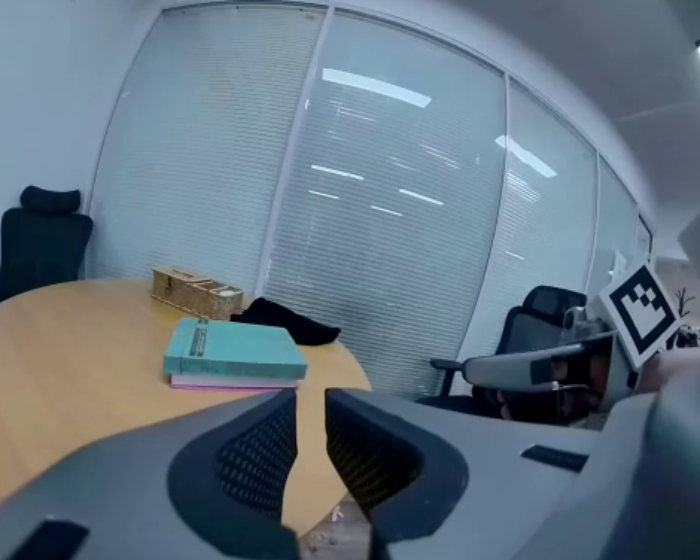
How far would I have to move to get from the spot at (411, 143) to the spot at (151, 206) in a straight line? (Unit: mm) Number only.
1260
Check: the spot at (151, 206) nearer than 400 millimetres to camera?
no
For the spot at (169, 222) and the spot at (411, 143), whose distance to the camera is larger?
spot at (411, 143)
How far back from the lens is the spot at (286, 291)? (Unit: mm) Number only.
963
